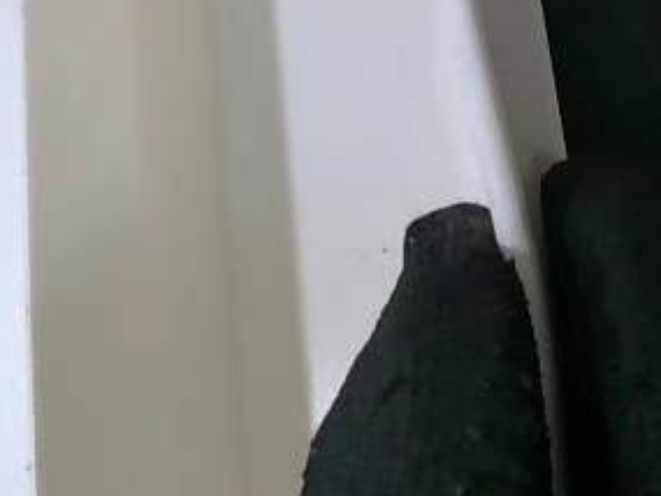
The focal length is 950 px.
**What distance is pixel 376,258 from the camera at?**
Approx. 15.4 centimetres.

**What distance is there between pixel 228,24 and pixel 376,258?**
Approx. 5.7 centimetres.

**What is the distance between the camera and pixel 608,455?**
Approx. 6.6 centimetres.

**is pixel 437,263 more distant from the lens than pixel 265,52**
No.

